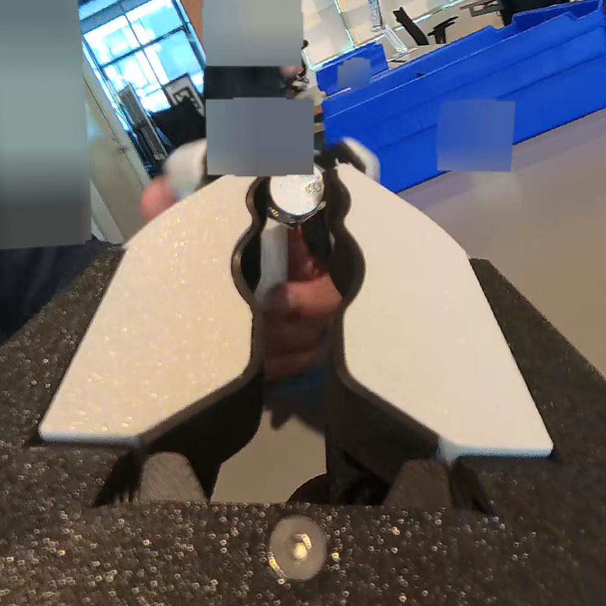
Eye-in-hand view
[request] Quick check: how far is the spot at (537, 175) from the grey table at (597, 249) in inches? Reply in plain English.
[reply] It comes to 5.4 inches.
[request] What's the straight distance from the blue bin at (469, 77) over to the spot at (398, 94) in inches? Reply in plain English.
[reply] They're about 2.7 inches apart.
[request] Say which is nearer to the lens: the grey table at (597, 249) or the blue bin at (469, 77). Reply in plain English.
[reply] The grey table is nearer the lens.
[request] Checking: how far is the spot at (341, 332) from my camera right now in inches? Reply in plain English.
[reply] About 3.2 inches.
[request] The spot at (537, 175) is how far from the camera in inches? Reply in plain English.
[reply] It's 15.0 inches away.
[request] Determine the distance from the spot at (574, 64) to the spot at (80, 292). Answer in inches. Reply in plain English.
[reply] Estimated: 19.8 inches.
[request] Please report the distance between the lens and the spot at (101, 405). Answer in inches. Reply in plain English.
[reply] About 2.8 inches.
